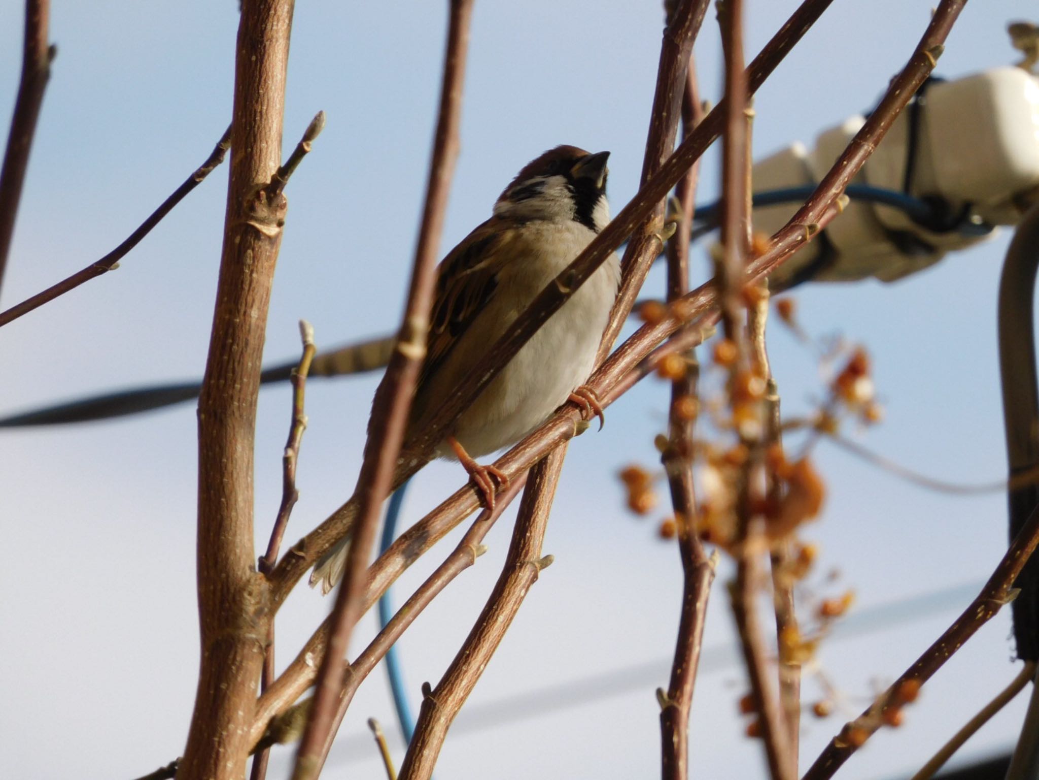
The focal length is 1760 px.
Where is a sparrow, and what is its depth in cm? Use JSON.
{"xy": [498, 298], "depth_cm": 44.5}
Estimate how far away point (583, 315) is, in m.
0.426
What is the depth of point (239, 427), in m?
0.276
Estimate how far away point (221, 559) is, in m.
0.271
